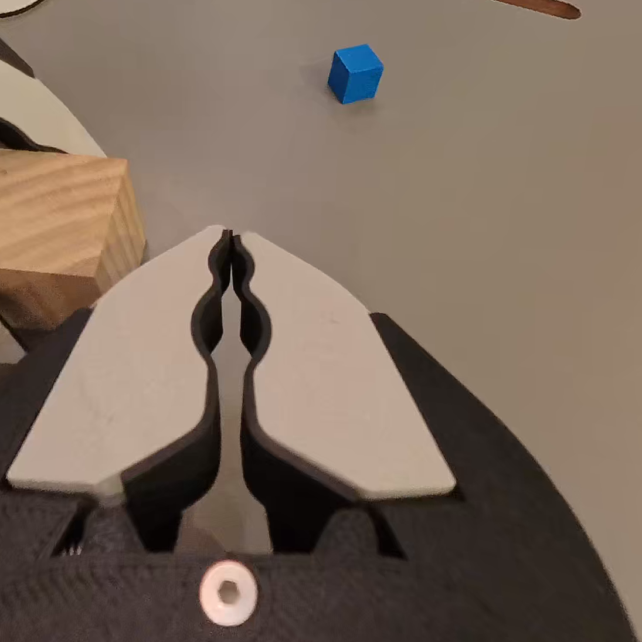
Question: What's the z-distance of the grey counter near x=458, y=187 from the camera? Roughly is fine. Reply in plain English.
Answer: The estimated depth of the grey counter near x=458, y=187 from the camera is 25 cm.

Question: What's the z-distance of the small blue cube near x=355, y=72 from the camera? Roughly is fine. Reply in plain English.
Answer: The estimated depth of the small blue cube near x=355, y=72 from the camera is 24 cm.

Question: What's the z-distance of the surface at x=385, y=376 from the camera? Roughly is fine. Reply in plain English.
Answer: The estimated depth of the surface at x=385, y=376 from the camera is 9 cm.

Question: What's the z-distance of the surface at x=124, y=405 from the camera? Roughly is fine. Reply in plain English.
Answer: The estimated depth of the surface at x=124, y=405 from the camera is 7 cm.

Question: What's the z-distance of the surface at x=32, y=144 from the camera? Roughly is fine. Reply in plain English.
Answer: The estimated depth of the surface at x=32, y=144 from the camera is 15 cm.

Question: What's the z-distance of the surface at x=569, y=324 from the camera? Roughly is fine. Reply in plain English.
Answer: The estimated depth of the surface at x=569, y=324 from the camera is 22 cm.

